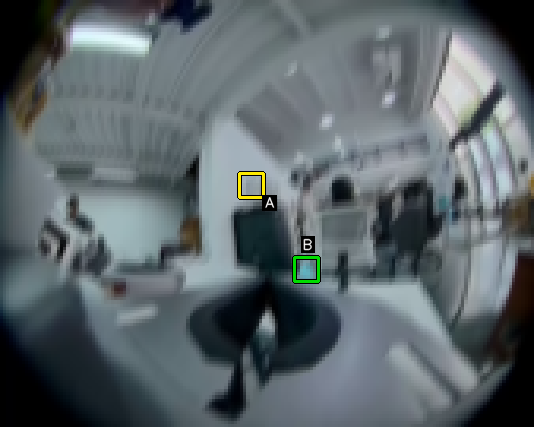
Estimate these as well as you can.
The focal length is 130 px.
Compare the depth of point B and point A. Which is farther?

Point A.

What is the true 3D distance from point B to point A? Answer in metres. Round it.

About 2.5 metres.

